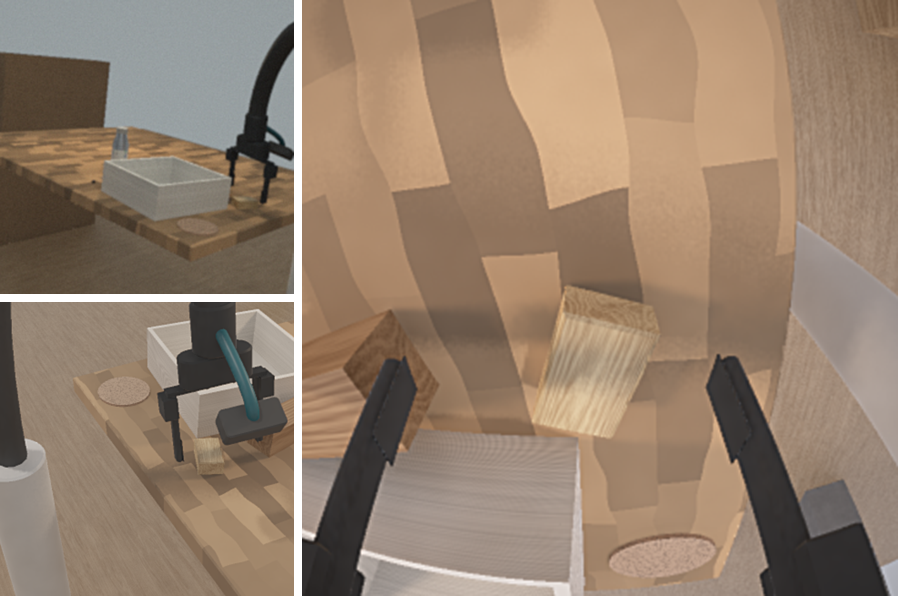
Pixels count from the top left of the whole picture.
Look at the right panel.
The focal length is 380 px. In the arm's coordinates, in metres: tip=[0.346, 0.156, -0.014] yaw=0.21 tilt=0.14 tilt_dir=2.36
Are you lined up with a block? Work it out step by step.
Block: pixel (594, 361)
Spot straight below the gripper: (563, 363)
Gap right in the picture ~ 0.010 m
Gap up in the picture ~ 0.001 m
Picture right, in the arm's axes = (cos(yaw), sin(yaw)) = (cos(0.21), sin(0.21)) = (0.978, 0.208)
Picture up, in the arm's axes = (-sin(yaw), cos(yaw)) = (-0.208, 0.978)
Move = gap right * picture right + gap up * picture up = 0.010 * (0.978, 0.208) + 0.001 * (-0.208, 0.978) = (0.010, 0.003) m
Target = tip + move = (0.346, 0.156) + (0.010, 0.003) = (0.356, 0.159) m
Length of the move = sqrt(0.010**2 + 0.003**2) = 0.010 m
Lined up (within 0.02 m)? 0.010 < 0.02, so yes
